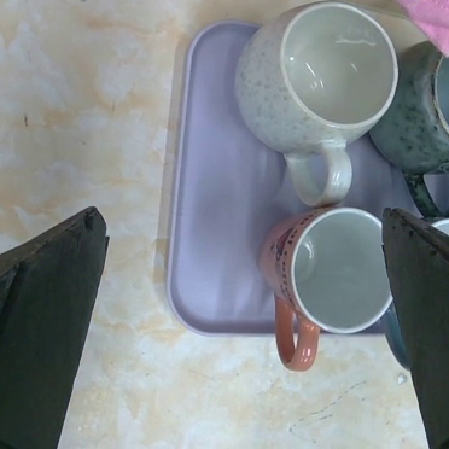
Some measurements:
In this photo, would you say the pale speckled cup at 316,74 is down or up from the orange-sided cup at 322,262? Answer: Up.
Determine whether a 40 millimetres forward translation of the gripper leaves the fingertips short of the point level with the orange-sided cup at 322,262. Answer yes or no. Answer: Yes.
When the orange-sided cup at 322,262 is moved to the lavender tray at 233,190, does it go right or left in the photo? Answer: Left.
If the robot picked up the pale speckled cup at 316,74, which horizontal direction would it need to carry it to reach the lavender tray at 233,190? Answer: Left.
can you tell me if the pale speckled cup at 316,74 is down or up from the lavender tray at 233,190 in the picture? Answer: Up.
